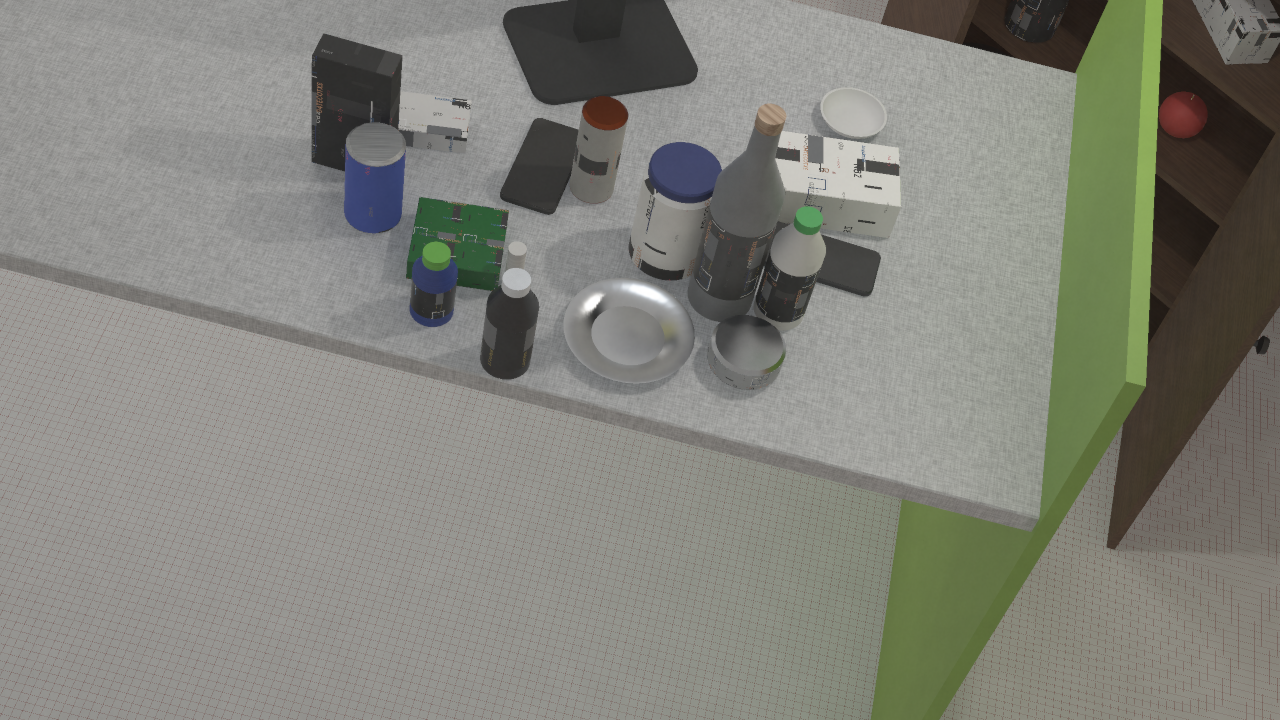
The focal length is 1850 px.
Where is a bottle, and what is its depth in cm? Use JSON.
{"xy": [791, 271], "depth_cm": 203.6}
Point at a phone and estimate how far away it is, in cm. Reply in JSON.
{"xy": [541, 167], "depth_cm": 220.4}
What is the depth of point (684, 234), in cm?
206.7
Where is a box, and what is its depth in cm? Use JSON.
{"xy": [840, 182], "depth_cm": 219.1}
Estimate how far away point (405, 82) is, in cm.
226.7
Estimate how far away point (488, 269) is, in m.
2.068
